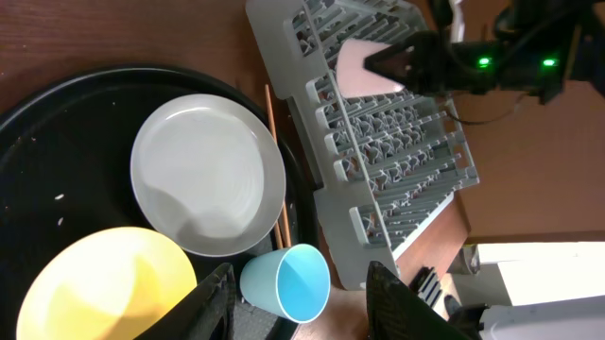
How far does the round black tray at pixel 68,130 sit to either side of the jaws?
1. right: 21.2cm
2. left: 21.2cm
2

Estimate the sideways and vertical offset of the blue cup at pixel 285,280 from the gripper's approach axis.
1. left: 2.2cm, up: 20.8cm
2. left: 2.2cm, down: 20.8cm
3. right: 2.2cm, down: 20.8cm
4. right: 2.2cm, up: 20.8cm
2

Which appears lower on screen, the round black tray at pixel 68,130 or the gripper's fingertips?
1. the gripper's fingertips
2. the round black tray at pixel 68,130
1

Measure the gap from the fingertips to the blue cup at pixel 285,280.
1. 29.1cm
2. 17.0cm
1

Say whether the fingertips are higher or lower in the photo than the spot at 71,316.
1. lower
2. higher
2

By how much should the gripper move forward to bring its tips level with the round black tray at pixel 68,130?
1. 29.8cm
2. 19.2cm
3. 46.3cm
2

